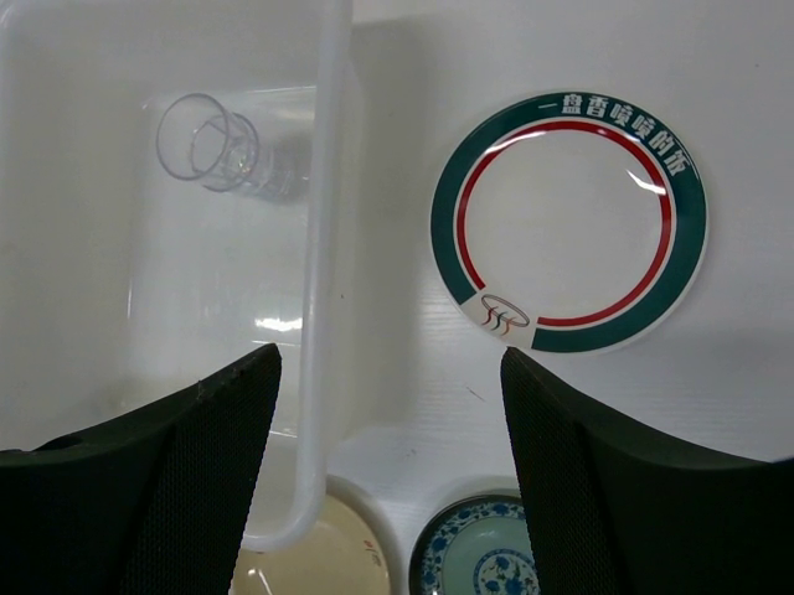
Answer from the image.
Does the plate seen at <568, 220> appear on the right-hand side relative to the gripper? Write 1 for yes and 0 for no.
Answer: 1
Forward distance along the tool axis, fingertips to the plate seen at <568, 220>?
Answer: 0.204 metres
